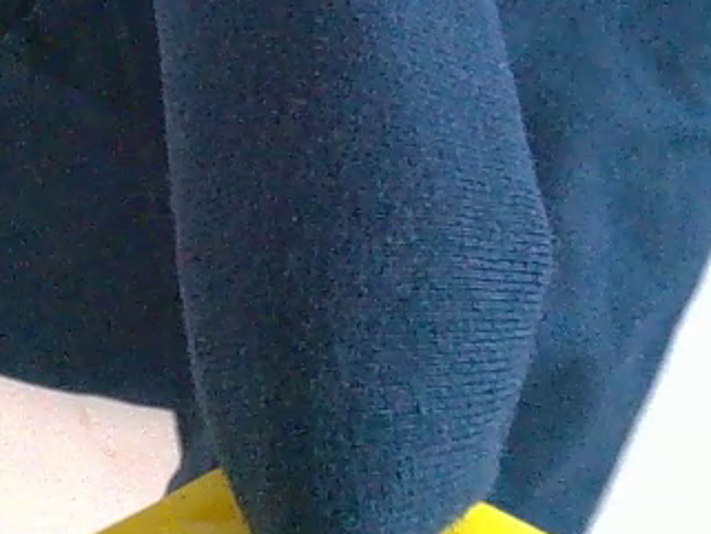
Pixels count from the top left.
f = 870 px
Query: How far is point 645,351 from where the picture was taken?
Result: 24.8 cm.
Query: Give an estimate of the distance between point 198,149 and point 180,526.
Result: 3.4 cm.
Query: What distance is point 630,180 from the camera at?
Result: 21.9 cm.
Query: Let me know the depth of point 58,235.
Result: 25.0 cm.
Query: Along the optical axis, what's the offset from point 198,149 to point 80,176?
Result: 16.8 cm.
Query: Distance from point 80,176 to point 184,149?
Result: 17.9 cm.
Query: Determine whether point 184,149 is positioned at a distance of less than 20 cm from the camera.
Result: Yep.
